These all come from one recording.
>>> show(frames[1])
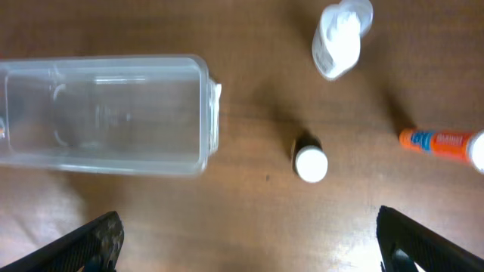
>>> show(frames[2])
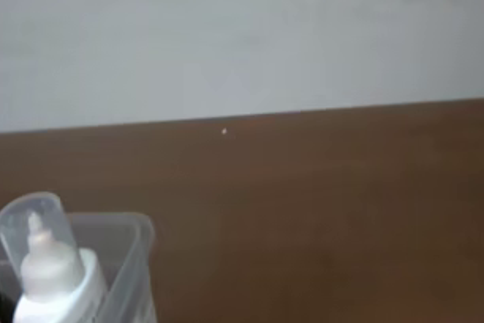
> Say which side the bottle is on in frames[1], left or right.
Right
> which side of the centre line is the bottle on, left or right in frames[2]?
Left
